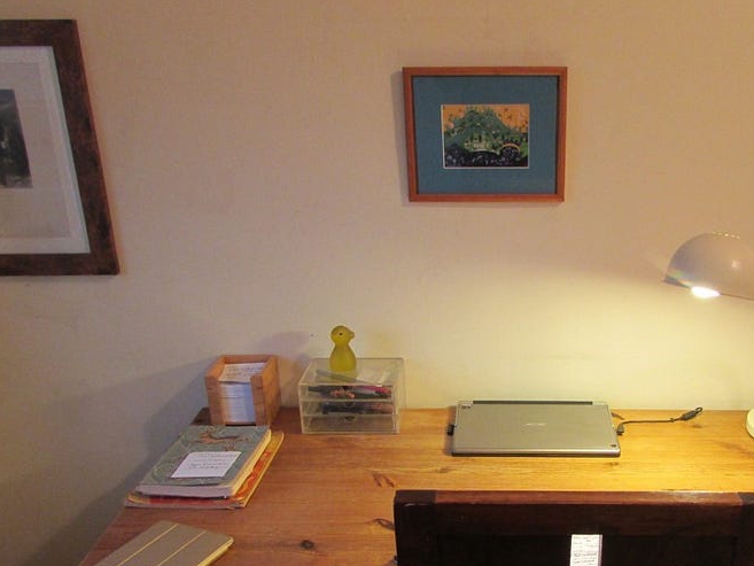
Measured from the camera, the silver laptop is 1.84 m away.
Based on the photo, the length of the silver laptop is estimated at 0.27 m.
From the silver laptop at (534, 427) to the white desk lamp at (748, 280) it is 0.44 m.
